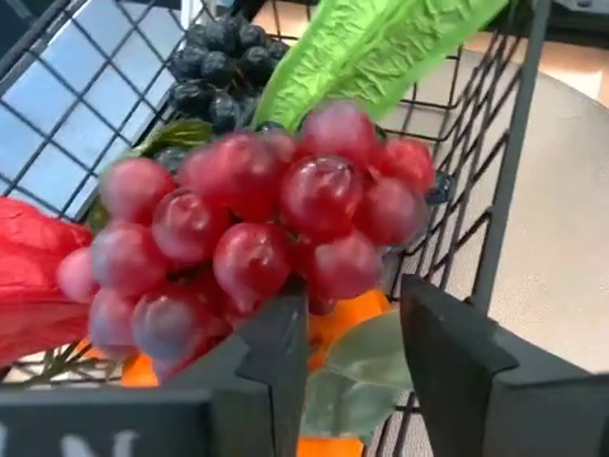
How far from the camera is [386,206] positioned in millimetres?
100

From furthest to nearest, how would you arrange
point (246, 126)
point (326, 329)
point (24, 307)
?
point (246, 126), point (24, 307), point (326, 329)

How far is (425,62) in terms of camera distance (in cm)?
19.0

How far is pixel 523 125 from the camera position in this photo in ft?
0.400

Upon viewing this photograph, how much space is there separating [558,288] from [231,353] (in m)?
0.208

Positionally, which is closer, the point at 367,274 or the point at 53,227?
the point at 367,274

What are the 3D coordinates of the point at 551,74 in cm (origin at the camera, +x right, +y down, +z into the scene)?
(17.2, -10.7, 27.8)

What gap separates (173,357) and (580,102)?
0.291m

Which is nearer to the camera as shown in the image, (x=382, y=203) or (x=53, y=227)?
(x=382, y=203)

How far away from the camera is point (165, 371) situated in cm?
10.5

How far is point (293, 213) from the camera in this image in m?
0.094

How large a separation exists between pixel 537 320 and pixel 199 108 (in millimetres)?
211

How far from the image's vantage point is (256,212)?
0.100 metres

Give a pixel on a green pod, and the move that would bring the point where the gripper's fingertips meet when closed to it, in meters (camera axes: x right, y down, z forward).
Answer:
(378, 52), offset (0.021, -0.100, 0.079)

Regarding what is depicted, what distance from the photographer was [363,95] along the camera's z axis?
0.202 meters

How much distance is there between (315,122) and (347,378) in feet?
0.238

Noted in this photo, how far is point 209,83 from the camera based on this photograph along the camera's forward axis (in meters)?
0.226

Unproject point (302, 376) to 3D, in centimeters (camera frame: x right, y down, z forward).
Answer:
(0.0, 3.1, 8.5)
